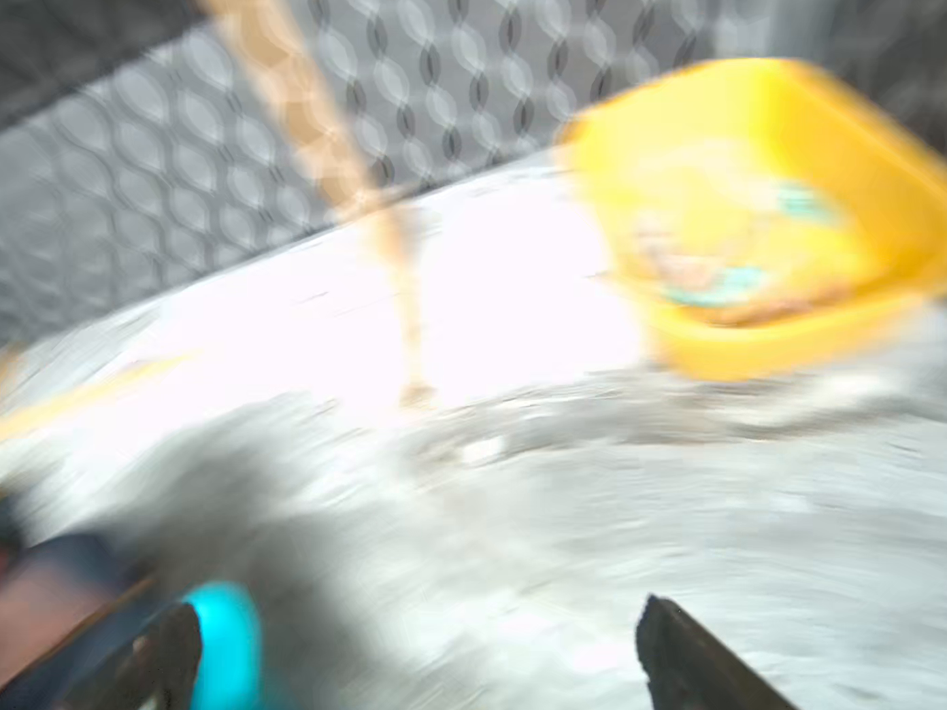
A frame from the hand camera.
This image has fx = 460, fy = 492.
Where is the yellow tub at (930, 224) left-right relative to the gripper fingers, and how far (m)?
right: 0.287
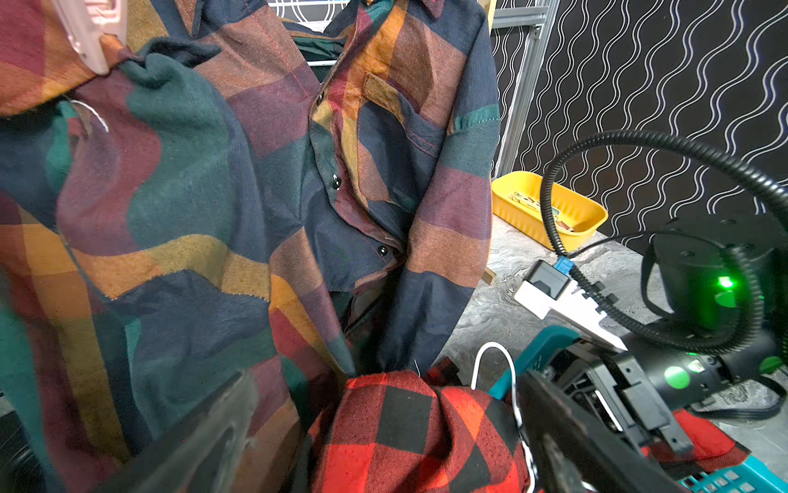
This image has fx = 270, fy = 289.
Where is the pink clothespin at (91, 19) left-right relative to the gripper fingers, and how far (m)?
left: 0.127
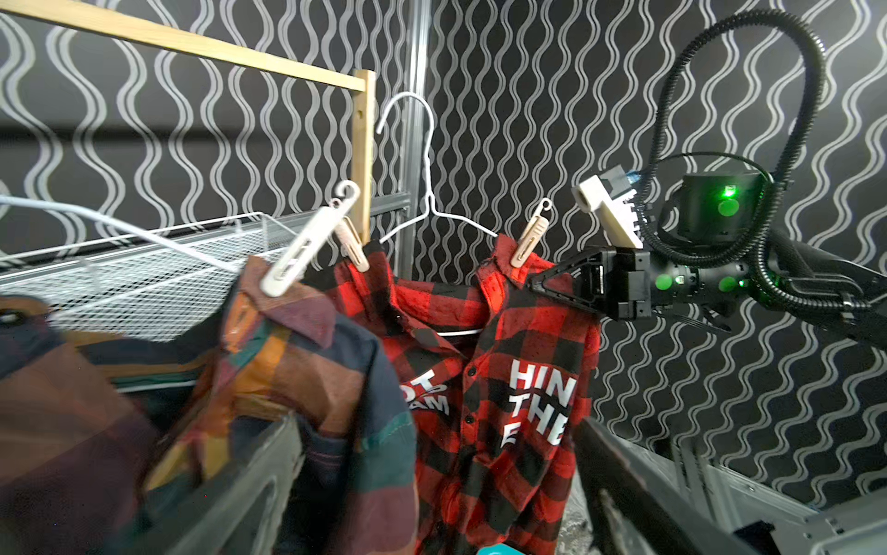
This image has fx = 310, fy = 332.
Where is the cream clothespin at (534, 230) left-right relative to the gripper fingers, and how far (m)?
right: 0.112
